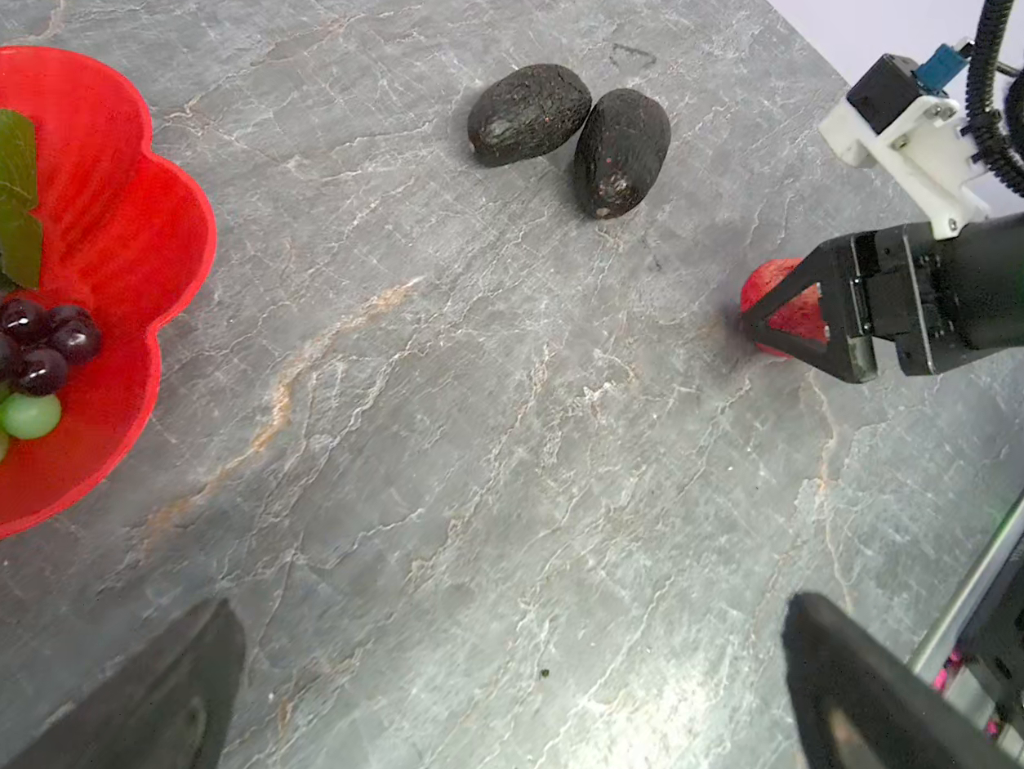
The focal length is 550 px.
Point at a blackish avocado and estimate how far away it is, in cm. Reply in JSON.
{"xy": [530, 109], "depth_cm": 34.0}
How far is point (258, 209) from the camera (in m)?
0.310
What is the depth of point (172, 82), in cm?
33.5
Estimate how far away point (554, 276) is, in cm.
34.2
